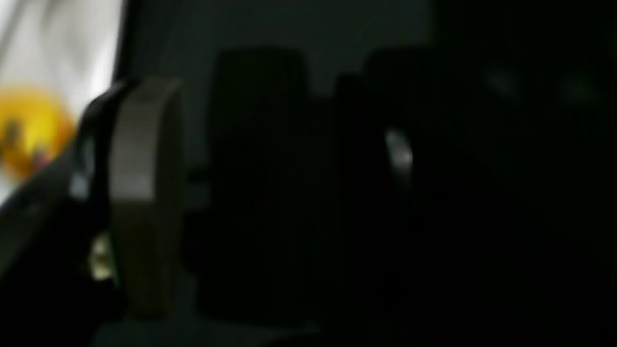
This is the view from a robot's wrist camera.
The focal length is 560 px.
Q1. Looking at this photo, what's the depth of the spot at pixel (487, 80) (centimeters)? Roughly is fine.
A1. roughly 14 centimetres

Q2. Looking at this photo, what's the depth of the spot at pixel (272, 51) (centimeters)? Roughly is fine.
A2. roughly 14 centimetres

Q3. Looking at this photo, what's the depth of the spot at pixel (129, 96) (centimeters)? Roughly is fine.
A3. roughly 9 centimetres

